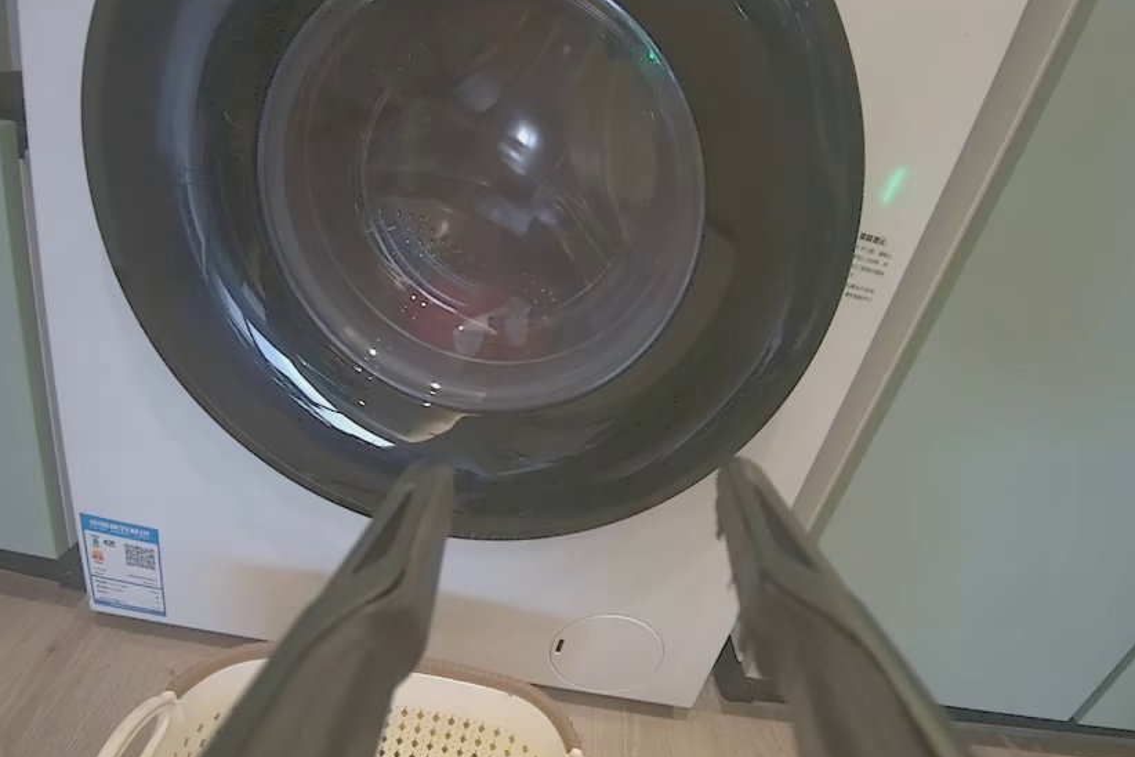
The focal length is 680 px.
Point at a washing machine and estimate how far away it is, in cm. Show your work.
Pixel: (488, 178)
Endpoints: (43, 313), (881, 313)
Apparent span = 881 - 43 = 838 px
Physical span: about 61.3 cm
Depth = focal length * physical span / apparent span = 680 * 61.3 / 838 = 49.7 cm
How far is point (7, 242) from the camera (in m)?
0.46
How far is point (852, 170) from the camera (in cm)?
42.2
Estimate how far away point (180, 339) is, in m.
0.47
